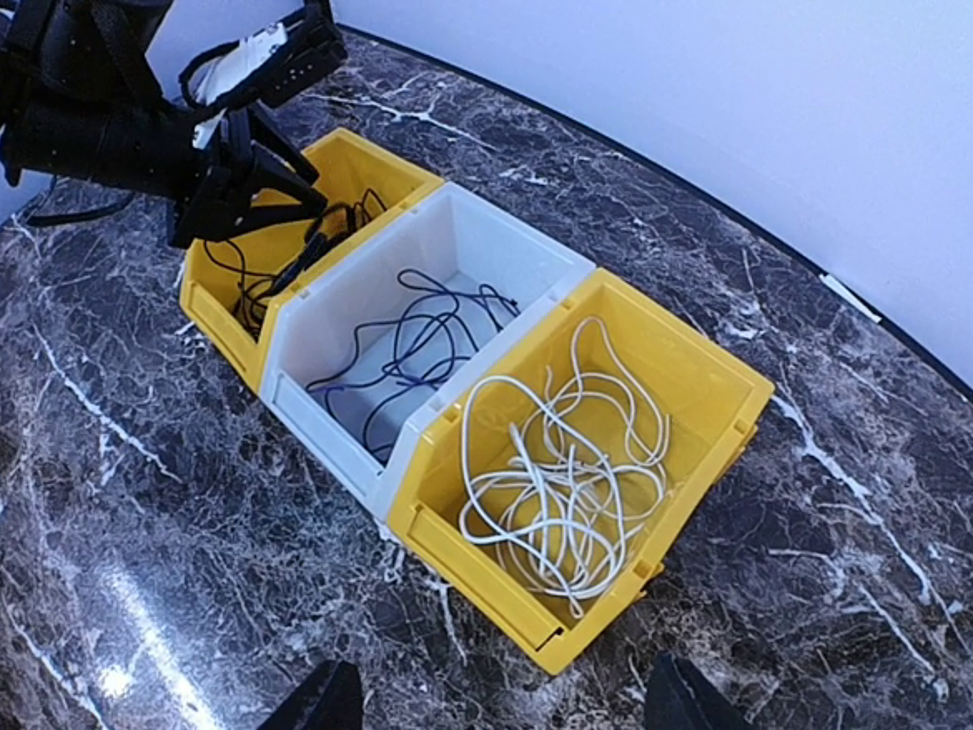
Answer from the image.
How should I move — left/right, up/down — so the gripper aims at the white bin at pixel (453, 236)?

3.5cm left, 2.5cm up

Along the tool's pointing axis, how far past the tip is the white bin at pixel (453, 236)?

approximately 32.9cm

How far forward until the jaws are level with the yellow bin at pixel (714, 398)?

approximately 21.3cm

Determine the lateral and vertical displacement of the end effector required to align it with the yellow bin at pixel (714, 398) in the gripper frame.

11.8cm right, 4.3cm down

